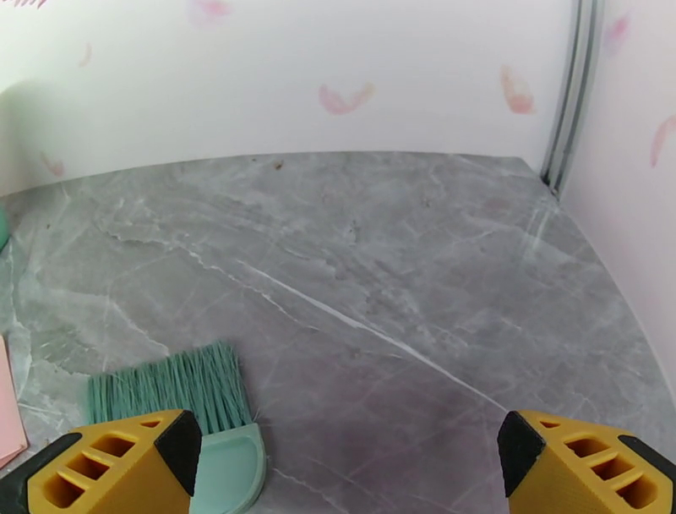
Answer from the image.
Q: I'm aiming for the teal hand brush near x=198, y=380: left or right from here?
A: Left.
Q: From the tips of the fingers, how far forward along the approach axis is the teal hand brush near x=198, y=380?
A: 0.088 meters.
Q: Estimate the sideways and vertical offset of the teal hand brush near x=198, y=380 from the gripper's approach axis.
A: 0.098 meters to the left and 0.079 meters down.
